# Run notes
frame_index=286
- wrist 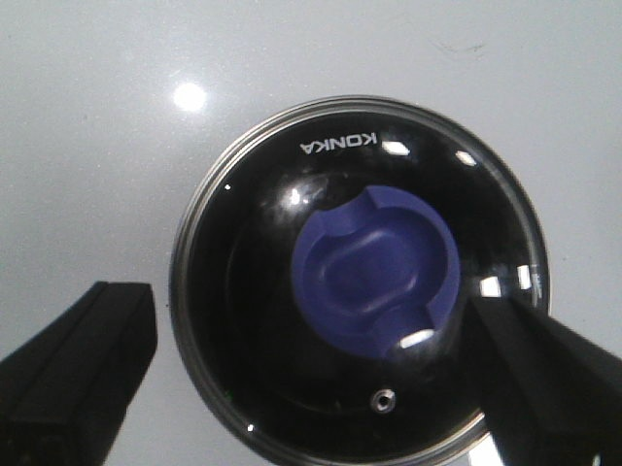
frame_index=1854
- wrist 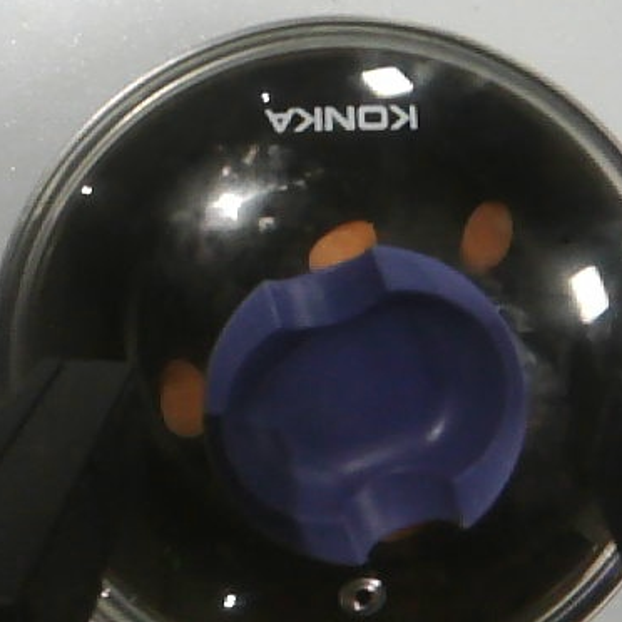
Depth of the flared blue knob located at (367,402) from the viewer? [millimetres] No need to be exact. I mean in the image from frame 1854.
155
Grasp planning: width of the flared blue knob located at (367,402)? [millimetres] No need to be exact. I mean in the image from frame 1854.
61
